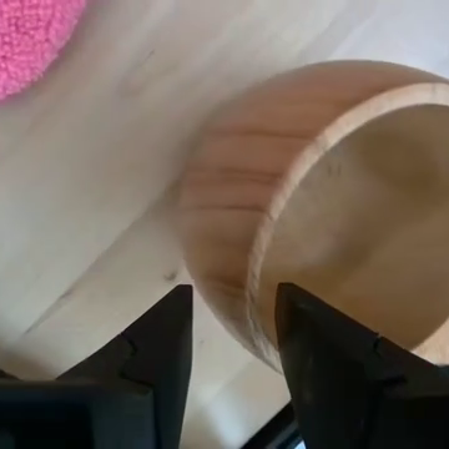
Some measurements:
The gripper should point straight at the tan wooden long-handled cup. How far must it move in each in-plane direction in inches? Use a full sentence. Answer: The in-plane displacement between the gripper axis and the tan wooden long-handled cup amounts to 1.9in right and 0.8in up.
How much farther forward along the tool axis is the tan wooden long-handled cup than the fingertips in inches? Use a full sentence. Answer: The approach-axis offset between the TCP and the tan wooden long-handled cup is 1.9in.
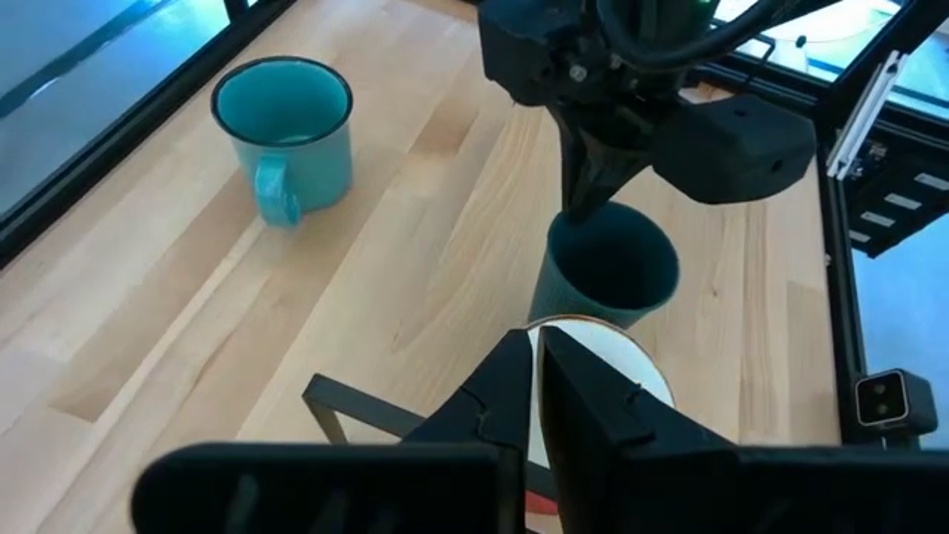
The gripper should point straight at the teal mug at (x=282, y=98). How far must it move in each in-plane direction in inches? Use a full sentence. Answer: The in-plane displacement between the gripper axis and the teal mug at (x=282, y=98) amounts to 7.8in left and 2.2in up.
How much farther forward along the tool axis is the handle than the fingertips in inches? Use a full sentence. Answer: The approach-axis offset between the TCP and the handle is 11.4in.
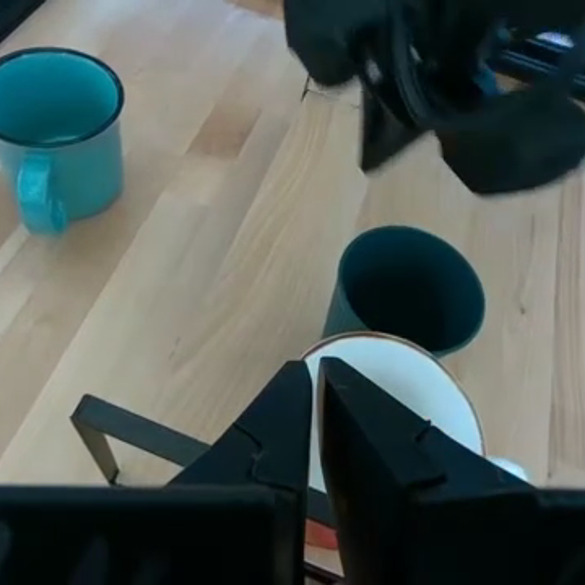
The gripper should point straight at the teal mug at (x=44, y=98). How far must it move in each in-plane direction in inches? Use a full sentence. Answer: The in-plane displacement between the gripper axis and the teal mug at (x=44, y=98) amounts to 7.6in left and 2.5in up.
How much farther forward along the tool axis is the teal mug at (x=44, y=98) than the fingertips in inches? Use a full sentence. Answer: The approach-axis offset between the TCP and the teal mug at (x=44, y=98) is 15.3in.
